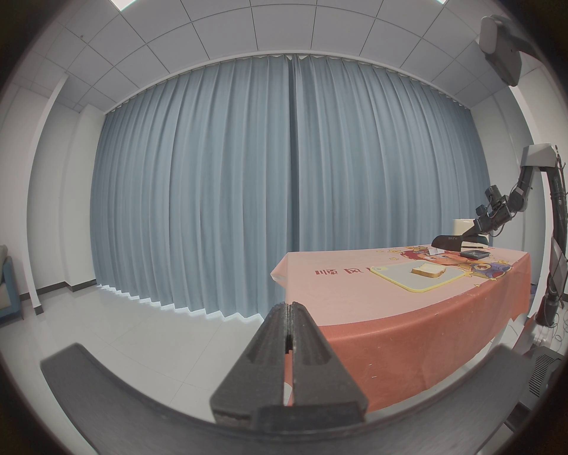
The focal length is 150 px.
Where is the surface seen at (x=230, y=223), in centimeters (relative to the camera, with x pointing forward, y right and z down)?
(130.2, -46.2, -3.2)

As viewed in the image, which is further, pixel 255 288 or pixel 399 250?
pixel 255 288

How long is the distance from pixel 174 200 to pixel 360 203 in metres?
1.723

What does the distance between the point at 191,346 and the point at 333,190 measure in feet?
5.622

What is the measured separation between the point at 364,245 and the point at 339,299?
114.3 cm

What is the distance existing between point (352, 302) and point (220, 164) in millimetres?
1372

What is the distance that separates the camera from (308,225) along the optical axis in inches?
48.64

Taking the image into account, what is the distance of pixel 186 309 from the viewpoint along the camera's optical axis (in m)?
1.338

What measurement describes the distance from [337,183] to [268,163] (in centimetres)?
61.4

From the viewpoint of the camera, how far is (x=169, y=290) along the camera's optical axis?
1.331 metres

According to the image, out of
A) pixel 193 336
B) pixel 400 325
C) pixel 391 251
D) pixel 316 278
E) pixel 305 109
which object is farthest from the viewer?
pixel 305 109

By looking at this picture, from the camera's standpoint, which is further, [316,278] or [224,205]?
[224,205]

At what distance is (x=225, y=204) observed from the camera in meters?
1.282

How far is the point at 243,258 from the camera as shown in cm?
127.4

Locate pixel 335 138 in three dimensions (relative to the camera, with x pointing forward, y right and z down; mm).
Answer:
(1227, 467, -796)

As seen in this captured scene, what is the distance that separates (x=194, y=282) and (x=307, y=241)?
114.6cm

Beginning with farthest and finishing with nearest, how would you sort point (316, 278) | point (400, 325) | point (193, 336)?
point (193, 336)
point (316, 278)
point (400, 325)

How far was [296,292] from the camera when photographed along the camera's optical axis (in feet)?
1.043

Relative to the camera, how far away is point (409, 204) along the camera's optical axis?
123.9 cm

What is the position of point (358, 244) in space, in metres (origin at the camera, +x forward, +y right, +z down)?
(1.261, 0.647, 0.154)

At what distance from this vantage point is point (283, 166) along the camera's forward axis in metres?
1.209

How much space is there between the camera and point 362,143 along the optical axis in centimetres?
120.3
